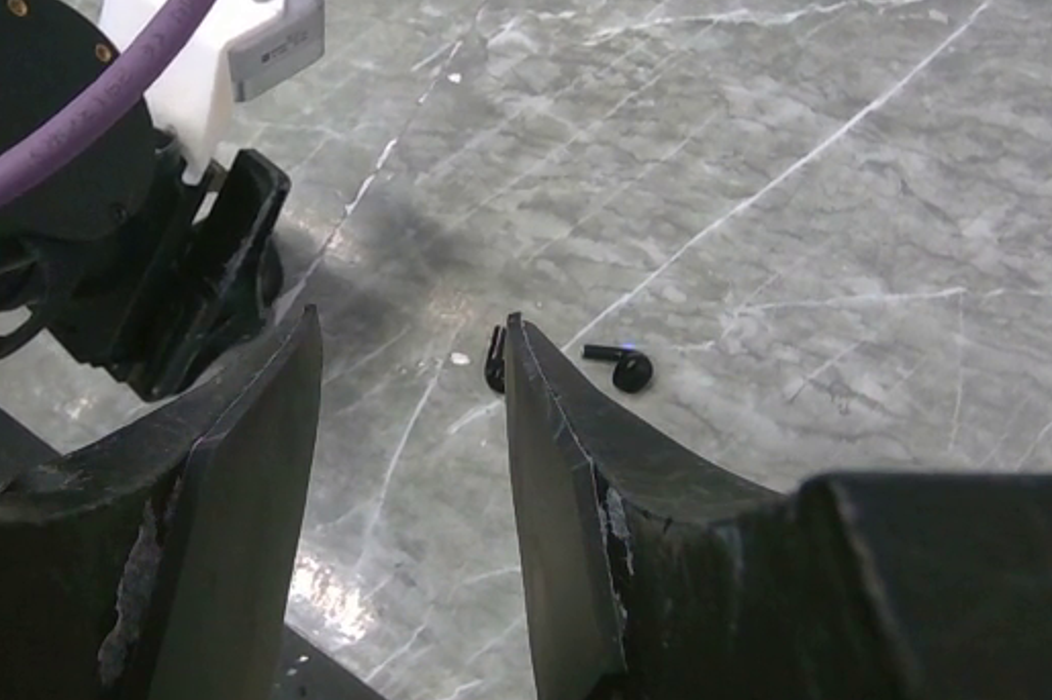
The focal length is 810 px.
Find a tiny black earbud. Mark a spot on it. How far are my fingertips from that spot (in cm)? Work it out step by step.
Where the fingertips would meet: pixel (408, 340), depth ≈ 14.9 cm
Tiny black earbud: pixel (634, 372), depth ≈ 33.7 cm
Forward = object depth - fingertip depth = 33.7 - 14.9 = 18.8 cm
Right of the fingertips ≈ 8.8 cm
Down from the fingertips ≈ 3.7 cm
Distance = √(forward² + right² + down²) = √(18.8² + 8.8² + 3.7²) = 21.1 cm
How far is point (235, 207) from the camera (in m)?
0.281
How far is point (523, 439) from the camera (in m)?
0.116
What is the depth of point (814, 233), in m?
0.352
